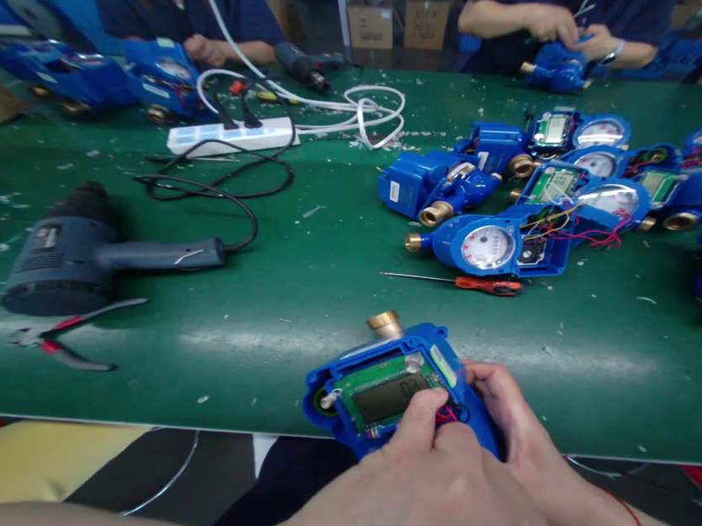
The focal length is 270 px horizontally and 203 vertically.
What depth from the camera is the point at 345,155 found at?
0.552 m

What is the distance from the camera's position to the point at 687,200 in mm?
303

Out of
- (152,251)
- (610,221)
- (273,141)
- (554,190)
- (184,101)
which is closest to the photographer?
(610,221)

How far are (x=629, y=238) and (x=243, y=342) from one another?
0.562m

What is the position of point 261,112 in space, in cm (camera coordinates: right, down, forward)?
(-20.5, -48.2, 69.4)

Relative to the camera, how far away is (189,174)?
1.757ft

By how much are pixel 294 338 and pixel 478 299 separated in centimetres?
22.6

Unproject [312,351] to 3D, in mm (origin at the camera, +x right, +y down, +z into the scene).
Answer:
(-39, 129, 300)

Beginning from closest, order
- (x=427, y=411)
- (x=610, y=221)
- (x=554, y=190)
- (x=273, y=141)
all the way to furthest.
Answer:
(x=427, y=411) < (x=610, y=221) < (x=554, y=190) < (x=273, y=141)

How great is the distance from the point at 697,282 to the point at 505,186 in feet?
1.019

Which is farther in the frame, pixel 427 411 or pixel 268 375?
pixel 268 375

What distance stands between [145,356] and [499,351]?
382 millimetres

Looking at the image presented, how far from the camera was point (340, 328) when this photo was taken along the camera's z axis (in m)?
0.312

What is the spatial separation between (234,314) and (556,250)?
39.2cm

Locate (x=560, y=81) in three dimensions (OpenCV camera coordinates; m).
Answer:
(0.578, -0.670, 0.655)

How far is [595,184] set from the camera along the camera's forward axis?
0.942 ft

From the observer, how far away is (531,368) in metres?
0.252

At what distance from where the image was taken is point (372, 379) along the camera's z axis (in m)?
0.165

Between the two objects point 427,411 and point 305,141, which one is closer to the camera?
point 427,411

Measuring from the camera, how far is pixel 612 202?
28.7 centimetres

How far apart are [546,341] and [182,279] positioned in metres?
0.461

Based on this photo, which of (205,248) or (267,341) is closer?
(267,341)

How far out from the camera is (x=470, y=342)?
0.280 metres
